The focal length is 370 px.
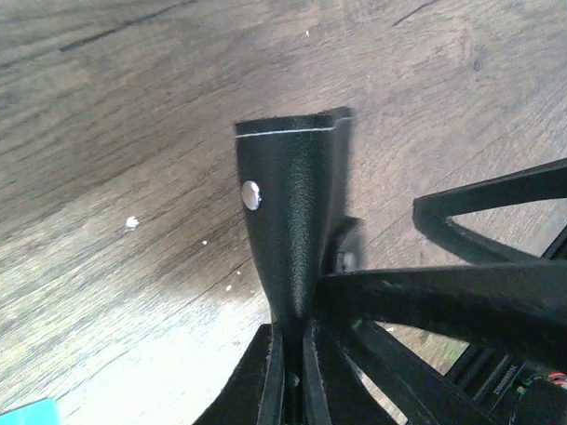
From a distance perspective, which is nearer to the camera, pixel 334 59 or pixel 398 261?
pixel 334 59

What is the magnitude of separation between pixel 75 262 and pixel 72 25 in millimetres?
99

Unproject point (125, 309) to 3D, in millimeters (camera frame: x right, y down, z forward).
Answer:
(-72, 44, 167)

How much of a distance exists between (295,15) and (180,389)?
0.206m

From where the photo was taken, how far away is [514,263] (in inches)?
2.52

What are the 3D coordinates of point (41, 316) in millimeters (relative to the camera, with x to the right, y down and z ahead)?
(-100, 43, 151)

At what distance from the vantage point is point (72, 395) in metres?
0.158

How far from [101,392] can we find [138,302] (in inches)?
1.67

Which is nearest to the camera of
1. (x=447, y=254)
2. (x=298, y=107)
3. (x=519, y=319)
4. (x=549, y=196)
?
(x=519, y=319)

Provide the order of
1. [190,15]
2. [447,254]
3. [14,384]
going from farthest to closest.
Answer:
1. [447,254]
2. [190,15]
3. [14,384]

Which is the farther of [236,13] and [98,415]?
[236,13]

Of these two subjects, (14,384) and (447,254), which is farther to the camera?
(447,254)

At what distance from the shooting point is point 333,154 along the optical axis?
0.080m

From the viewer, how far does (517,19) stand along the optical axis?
30.1cm

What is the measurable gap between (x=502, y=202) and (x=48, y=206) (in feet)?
0.587

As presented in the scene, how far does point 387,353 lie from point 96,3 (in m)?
0.174

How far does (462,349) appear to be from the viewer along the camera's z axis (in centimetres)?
29.1

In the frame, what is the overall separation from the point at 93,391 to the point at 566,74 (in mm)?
458

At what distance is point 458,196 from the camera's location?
0.143 metres

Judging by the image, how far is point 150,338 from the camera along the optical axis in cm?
17.3

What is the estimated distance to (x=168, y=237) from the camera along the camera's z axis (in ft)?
0.572

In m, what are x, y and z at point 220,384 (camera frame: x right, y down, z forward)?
(-0.033, 0.090, 0.191)

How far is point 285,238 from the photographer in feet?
0.260
